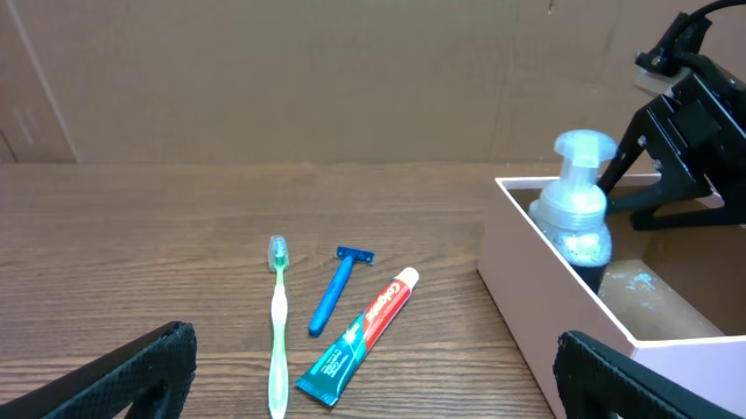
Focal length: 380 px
Operator: For 'the gripper does not have the toothbrush located at [278, 246] on its ___ side' to be accurate in the camera view, which word goes in the blank, right or left?
1. left
2. right
Robot: 2.
Operator: If the box located at [664, 313] were pushed sideways toward the image's nearest edge, would it go left or right?
1. left
2. right
Robot: 2.
Operator: Swiping the toothbrush located at [278, 246] away from the gripper: left or right, from the camera's view?
1. right
2. left
Robot: 2.
Operator: If you faced the camera, which of your ears, right or left, would be farther from the box located at [664, 313]?
1. left
2. right
Robot: 2.
